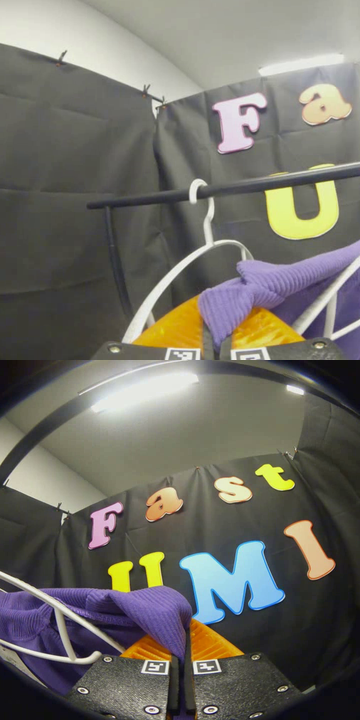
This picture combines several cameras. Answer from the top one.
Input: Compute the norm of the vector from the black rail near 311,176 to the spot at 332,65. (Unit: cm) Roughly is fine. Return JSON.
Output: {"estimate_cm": 119}
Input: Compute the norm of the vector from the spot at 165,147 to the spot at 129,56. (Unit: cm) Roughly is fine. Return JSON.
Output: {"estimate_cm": 122}
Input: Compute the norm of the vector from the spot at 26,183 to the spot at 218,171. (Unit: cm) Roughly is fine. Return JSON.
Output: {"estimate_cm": 86}
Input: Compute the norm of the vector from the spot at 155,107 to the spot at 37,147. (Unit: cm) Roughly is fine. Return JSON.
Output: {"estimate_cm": 87}
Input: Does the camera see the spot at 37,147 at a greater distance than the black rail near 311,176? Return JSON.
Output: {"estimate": true}
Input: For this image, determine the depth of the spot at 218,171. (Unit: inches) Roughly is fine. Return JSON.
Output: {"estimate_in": 43}
